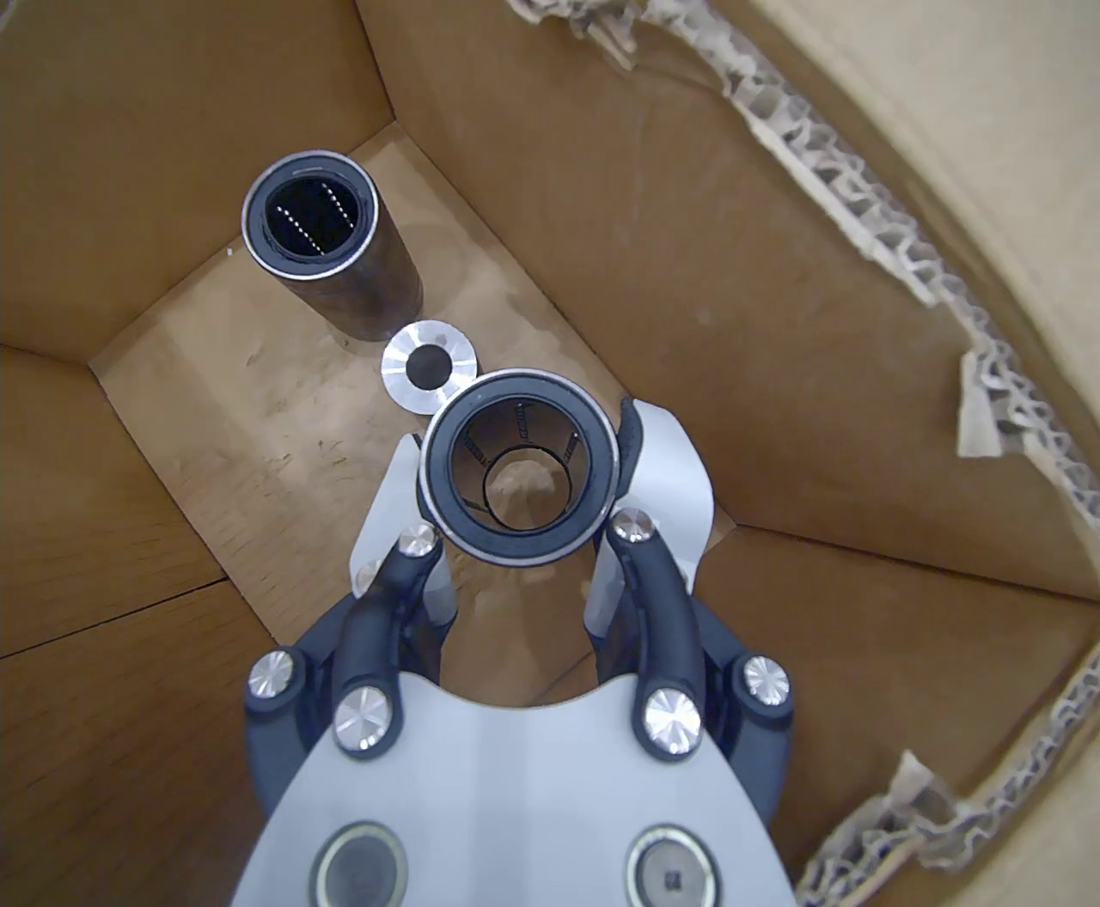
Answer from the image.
<question>Tapping the hollow black-and-metal cylinder @ (319,228) on its right edge sends it which way, away from the centre or toward the centre of the image?</question>
<answer>Away from the centre.</answer>
<question>If the black cylindrical bearing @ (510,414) and the hollow black-and-metal cylinder @ (319,228) were swept rightward together in the camera's view, which of the black cylindrical bearing or the hollow black-and-metal cylinder @ (319,228) would be at the back, liable to be bumped from behind?</question>
<answer>The hollow black-and-metal cylinder.</answer>
<question>Suppose a lens blur is added that grows stronger with distance from the camera. Which of the hollow black-and-metal cylinder @ (319,228) or the black cylindrical bearing would be less blurred?</question>
<answer>The black cylindrical bearing.</answer>
